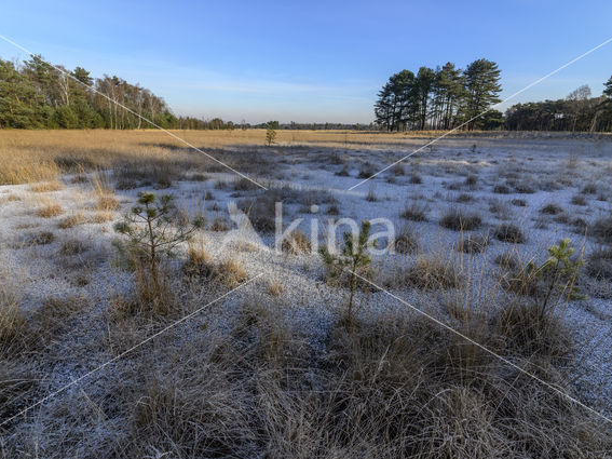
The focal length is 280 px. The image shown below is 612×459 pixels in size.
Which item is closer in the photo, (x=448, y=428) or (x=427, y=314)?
(x=448, y=428)

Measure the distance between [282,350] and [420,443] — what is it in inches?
34.1

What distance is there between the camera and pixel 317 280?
2.89 m

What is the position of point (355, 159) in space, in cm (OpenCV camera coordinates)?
(230, -324, 1307)

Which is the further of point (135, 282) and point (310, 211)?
point (310, 211)

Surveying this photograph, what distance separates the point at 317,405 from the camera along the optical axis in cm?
145

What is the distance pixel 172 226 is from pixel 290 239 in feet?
5.65

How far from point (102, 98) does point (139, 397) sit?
2243 inches

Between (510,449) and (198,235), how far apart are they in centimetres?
368

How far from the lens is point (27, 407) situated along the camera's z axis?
1464mm

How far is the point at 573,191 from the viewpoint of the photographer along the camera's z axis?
7245 millimetres

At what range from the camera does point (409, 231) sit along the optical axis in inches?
159

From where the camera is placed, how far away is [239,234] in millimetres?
4073

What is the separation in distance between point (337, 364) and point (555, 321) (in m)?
1.57

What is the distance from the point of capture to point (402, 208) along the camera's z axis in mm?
5660

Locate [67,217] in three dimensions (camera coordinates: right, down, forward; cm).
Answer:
(-361, -18, 434)

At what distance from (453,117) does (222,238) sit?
7.69 m

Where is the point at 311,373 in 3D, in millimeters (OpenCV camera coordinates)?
(34, 852, 1688)

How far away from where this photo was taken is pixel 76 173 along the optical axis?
8.19 metres

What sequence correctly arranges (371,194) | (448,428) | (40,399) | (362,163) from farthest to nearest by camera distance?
(362,163), (371,194), (40,399), (448,428)

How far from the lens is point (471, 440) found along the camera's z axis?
48.4 inches

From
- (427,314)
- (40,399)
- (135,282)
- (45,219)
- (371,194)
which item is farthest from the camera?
(371,194)
